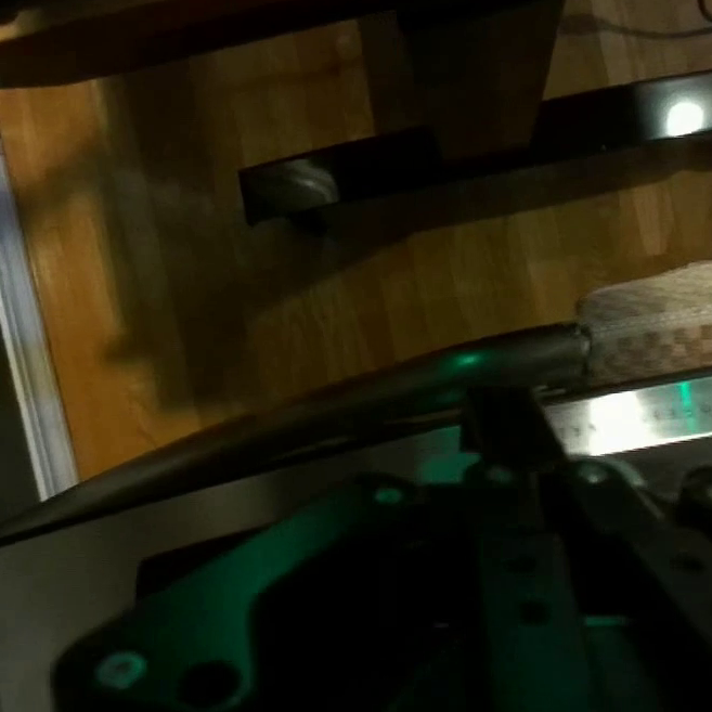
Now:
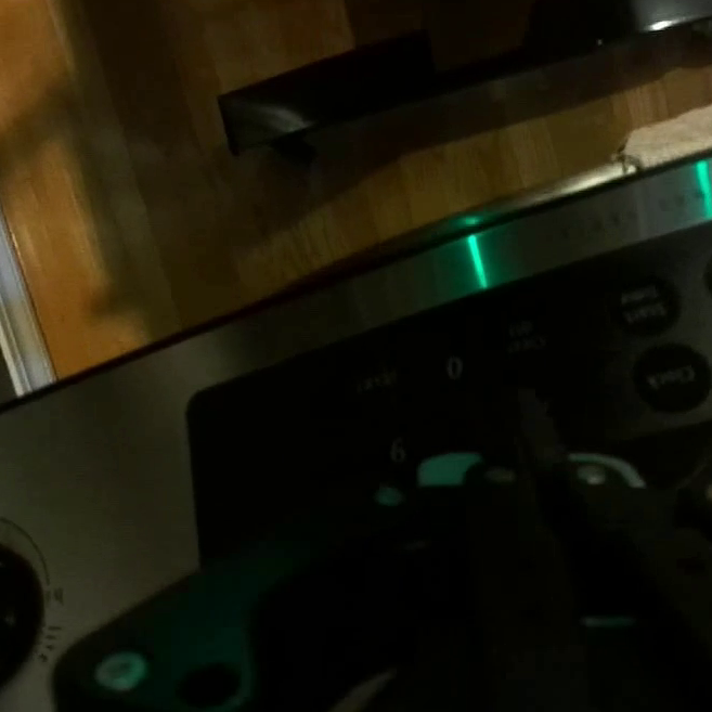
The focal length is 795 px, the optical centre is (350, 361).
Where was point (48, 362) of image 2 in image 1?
[58, 401]
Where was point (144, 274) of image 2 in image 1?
[157, 327]
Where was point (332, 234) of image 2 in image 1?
[339, 303]
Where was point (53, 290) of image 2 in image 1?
[69, 336]
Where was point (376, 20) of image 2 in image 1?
[397, 103]
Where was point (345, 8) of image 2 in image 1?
[367, 90]
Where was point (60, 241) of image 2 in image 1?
[79, 289]
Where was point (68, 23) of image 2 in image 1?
[105, 85]
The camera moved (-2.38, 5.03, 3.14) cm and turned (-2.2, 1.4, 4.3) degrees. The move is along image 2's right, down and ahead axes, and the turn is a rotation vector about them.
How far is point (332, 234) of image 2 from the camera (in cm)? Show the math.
Match in image 1: (339, 303)
Lens distortion: small
With the camera's turn undone = (339, 303) rotated by (2.2, -1.4, -4.3) degrees = (314, 274)
Shift in y = 274 − 234 = 40 px
Pixels from centre = 274 − 361 = -87 px
Depth = (focal length × move down − pixels from centre × move ahead) / shift = (795 × 5.03 − (-87) × 3.14) / 40 = (3998.85 − (-273.18)) / 40 = 4272.03 / 40 = 106.8 cm
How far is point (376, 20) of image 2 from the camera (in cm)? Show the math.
Match in image 1: (397, 103)
Lens distortion: small
With the camera's turn undone = (397, 103) rotated by (2.2, -1.4, -4.3) degrees = (357, 67)
Shift in y = 67 − 20 = 47 px
Pixels from centre = 67 − 361 = -294 px
Depth = (focal length × move down − pixels from centre × move ahead) / shift = (795 × 5.03 − (-294) × 3.14) / 47 = (3998.85 − (-923.16)) / 47 = 4922.01 / 47 = 104.7 cm
